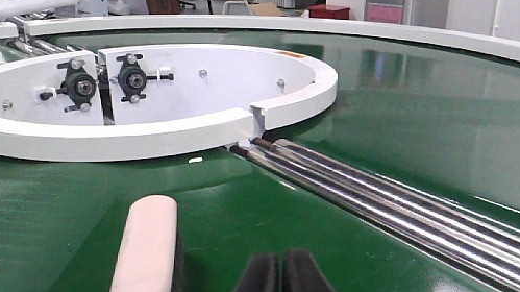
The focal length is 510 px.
[INFO] the broom located at [142, 272] left-right relation to gripper: left
[INFO] the broom located at [142, 272] approach depth from the jaw tips (centimeters): 17.7
